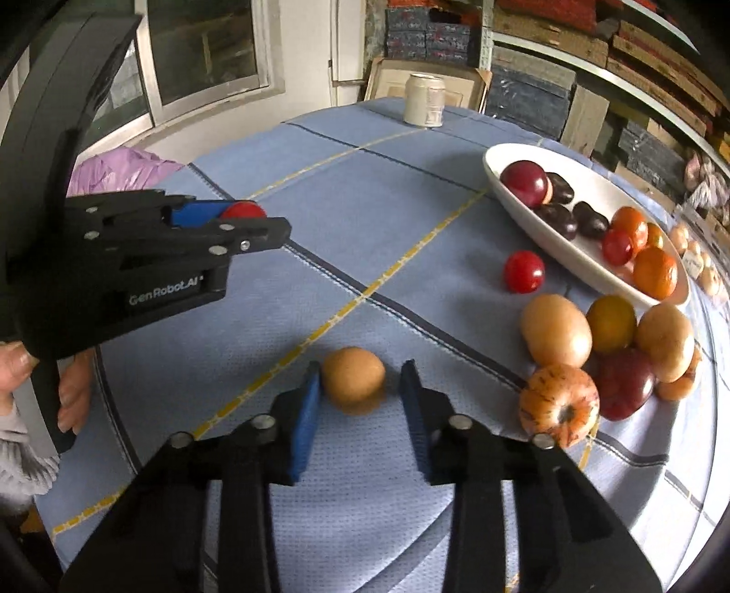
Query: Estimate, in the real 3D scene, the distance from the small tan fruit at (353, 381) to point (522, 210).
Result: Roughly 157 millimeters
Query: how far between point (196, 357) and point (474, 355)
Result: Roughly 149 millimeters
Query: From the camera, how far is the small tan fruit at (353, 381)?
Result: Roughly 103 millimeters
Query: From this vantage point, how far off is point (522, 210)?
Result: Roughly 162 millimeters
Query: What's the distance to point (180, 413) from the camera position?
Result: Roughly 113 millimeters
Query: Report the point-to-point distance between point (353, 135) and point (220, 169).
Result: Roughly 180 millimeters
